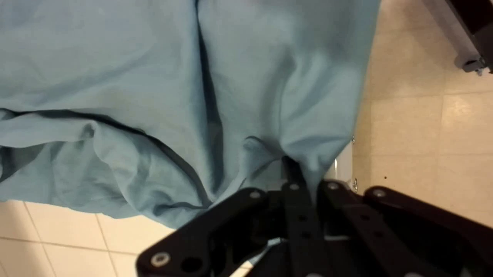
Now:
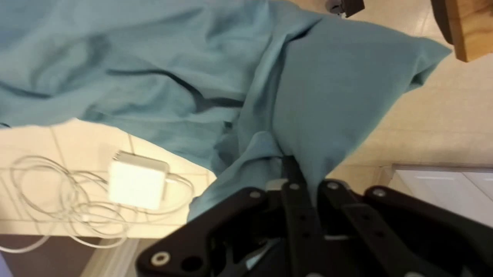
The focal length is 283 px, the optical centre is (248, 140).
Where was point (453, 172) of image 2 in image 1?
out of view
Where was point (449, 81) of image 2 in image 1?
out of view
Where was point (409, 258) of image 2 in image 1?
on the gripper
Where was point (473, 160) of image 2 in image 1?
out of view
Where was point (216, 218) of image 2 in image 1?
on the gripper
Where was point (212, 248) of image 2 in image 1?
on the gripper
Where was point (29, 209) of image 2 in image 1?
out of view
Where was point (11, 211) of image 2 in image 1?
out of view
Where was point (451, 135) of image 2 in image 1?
out of view
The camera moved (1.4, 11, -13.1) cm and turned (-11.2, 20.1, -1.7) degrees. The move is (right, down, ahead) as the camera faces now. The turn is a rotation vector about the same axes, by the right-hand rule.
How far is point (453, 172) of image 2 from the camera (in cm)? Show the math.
Match in image 1: out of view, so can't triangulate
Depth ≈ 150.6 cm
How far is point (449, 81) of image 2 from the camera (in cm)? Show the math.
Match in image 1: out of view, so can't triangulate
Depth ≈ 130.5 cm
